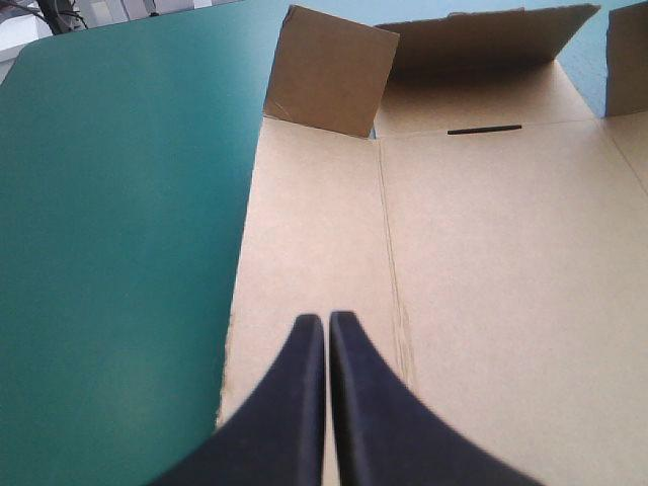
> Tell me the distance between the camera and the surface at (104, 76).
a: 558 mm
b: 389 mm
a: 558 mm
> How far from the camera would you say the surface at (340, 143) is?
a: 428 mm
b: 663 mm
a: 428 mm
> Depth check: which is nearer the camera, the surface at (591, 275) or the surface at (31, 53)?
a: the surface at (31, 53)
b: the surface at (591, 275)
b: the surface at (591, 275)
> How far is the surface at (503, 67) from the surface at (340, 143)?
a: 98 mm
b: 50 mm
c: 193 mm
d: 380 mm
c: 193 mm
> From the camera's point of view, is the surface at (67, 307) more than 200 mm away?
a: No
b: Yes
b: Yes
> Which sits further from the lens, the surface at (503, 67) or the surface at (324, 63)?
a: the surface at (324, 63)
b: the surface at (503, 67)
b: the surface at (503, 67)
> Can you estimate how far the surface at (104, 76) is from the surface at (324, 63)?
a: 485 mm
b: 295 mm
b: 295 mm
